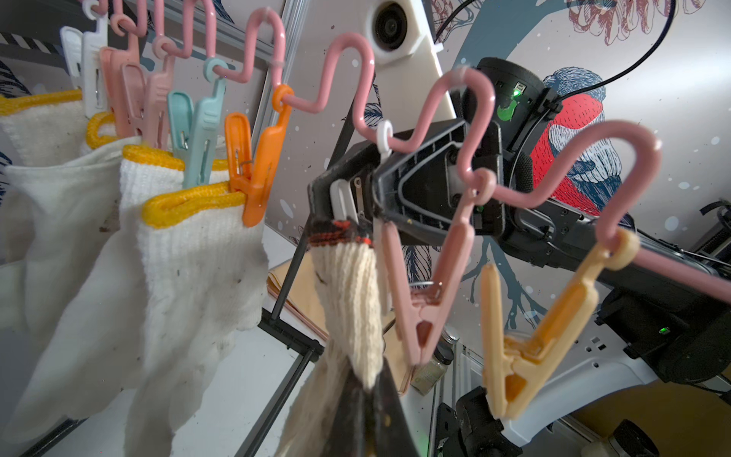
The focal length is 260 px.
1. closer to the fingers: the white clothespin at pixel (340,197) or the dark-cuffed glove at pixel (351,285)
the dark-cuffed glove
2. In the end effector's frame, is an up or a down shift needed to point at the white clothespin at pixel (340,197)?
up
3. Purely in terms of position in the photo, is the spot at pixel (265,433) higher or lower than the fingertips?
lower
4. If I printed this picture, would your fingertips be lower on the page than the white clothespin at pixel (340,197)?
yes
